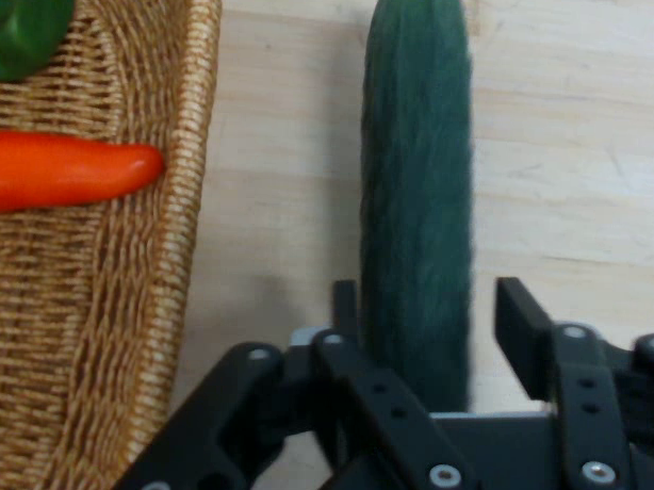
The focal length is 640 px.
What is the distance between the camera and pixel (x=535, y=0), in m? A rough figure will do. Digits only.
0.29

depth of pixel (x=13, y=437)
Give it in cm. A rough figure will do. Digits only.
22

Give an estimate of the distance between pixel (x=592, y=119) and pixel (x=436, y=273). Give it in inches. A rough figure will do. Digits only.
6

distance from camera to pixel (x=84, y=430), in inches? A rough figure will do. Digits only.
9

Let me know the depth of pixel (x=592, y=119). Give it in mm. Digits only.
278

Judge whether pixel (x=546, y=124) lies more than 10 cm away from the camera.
Yes.

